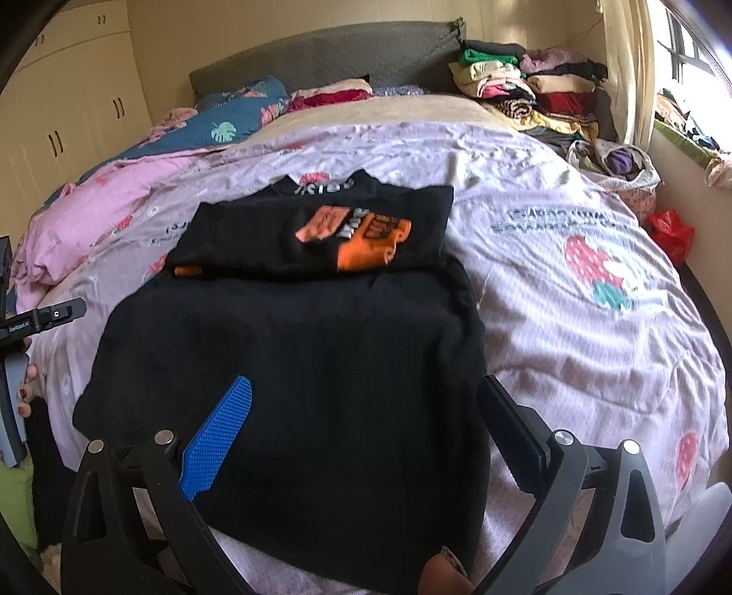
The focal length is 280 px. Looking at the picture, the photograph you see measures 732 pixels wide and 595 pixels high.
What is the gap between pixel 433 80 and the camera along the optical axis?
144.9 centimetres

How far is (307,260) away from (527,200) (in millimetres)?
313

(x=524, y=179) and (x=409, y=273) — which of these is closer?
(x=409, y=273)

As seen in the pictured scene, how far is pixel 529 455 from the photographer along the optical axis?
0.207 feet

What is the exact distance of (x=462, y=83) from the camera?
4.219ft

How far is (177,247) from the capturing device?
1.058ft

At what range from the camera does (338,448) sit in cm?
15.4

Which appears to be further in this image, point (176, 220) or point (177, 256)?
point (176, 220)

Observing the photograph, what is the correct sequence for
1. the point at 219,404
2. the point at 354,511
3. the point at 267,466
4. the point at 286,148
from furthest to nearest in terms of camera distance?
the point at 286,148
the point at 267,466
the point at 354,511
the point at 219,404

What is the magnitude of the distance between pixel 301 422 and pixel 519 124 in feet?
5.412

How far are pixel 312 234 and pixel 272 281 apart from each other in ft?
0.247

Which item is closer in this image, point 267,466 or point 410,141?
point 267,466

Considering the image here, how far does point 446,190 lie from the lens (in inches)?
13.32

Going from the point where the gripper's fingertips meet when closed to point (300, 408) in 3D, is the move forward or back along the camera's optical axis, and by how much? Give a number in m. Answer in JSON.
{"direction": "forward", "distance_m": 0.044}

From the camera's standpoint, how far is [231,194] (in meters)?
0.467

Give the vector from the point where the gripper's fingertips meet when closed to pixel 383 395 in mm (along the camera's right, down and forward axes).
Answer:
(11, 25, 43)

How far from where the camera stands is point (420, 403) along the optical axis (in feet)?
0.544

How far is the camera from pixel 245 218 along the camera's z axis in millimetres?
351

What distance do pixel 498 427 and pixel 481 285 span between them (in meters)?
0.163

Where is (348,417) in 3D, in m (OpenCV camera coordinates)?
(-0.010, 0.074, 0.166)

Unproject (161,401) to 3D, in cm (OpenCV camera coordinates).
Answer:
(-17.6, 8.8, 18.5)

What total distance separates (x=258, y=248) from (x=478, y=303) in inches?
9.22

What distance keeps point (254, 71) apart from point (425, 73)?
1253 millimetres

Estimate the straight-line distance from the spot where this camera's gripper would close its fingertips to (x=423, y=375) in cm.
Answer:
6.2

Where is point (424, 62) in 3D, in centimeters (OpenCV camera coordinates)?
(41.1, -162.1, 136.5)

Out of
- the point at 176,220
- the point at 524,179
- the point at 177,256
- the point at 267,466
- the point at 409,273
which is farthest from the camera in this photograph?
the point at 176,220

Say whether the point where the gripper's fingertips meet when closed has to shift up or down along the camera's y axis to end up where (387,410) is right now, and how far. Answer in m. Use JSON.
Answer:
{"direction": "down", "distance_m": 0.033}
